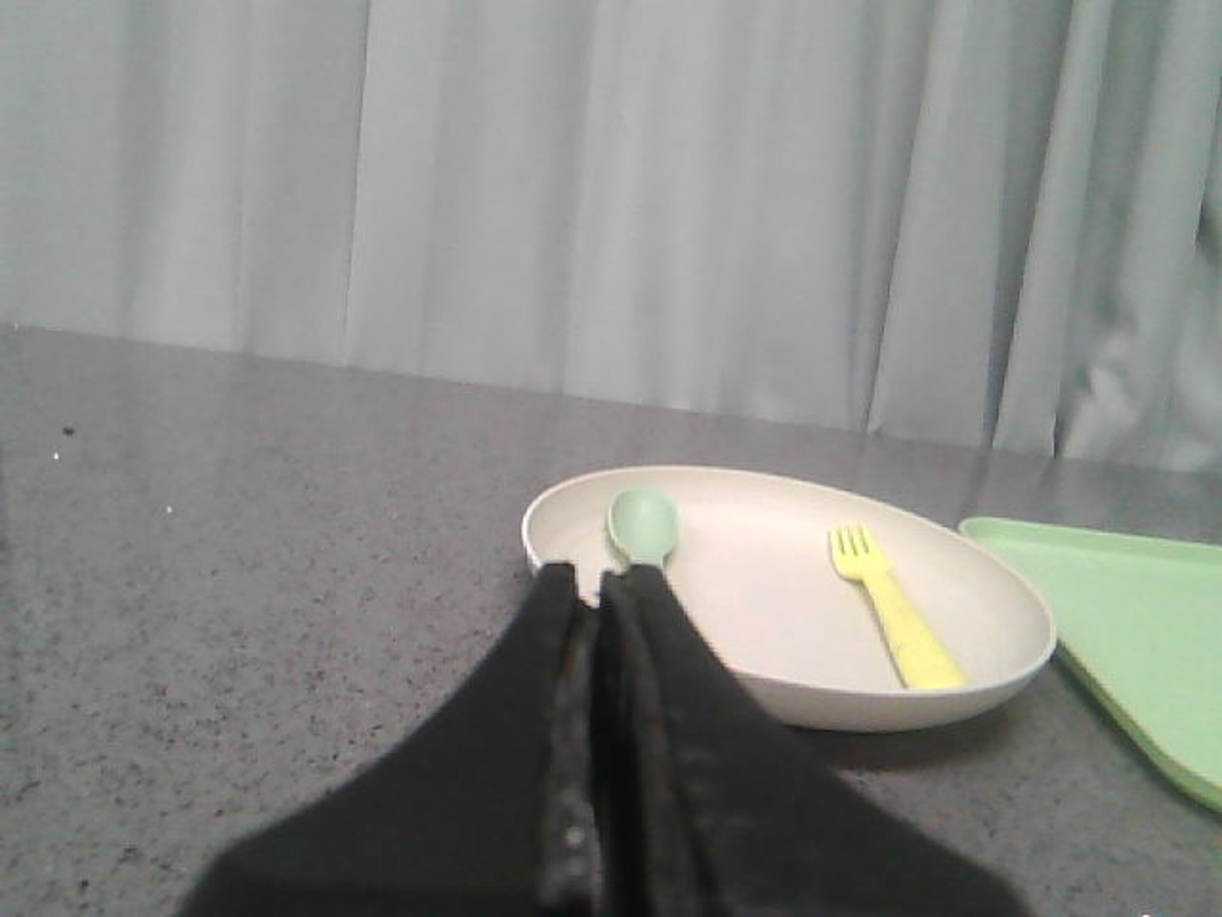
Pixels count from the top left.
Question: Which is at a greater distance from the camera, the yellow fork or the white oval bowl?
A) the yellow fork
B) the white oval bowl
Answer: B

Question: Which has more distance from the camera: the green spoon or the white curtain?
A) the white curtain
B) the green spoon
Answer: A

